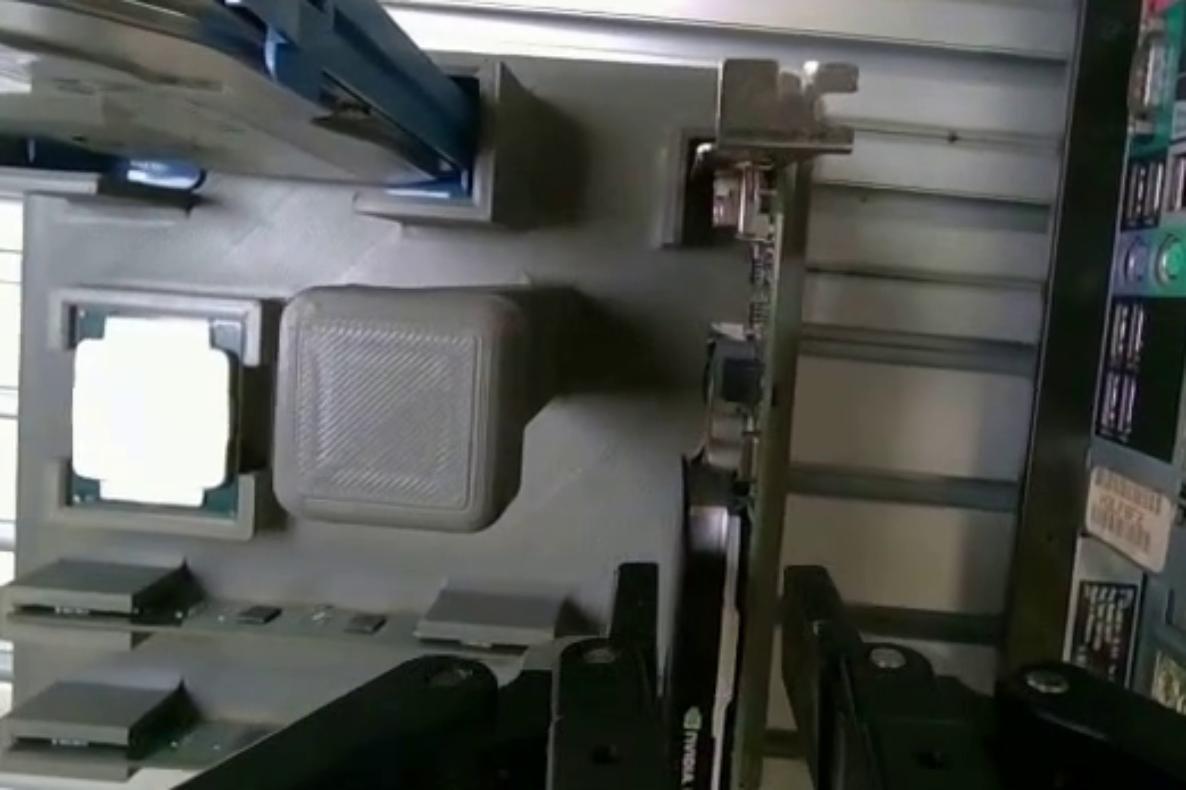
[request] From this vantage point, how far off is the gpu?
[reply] 177mm
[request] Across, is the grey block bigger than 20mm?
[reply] yes
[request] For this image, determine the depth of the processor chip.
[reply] 235mm
